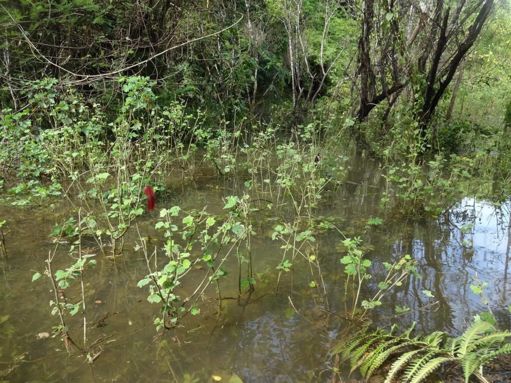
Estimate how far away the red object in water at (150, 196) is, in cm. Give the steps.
Endpoints: (147, 185), (152, 210)
True size ≈ 28.4 cm
Size in the image = √((152 − 147)² + (210 − 185)²) = 25 px
Focal length ≈ 350 px
Distance = focal length × true size ÷ size in the image = 350 × 28.4 ÷ 25 = 397.6 cm
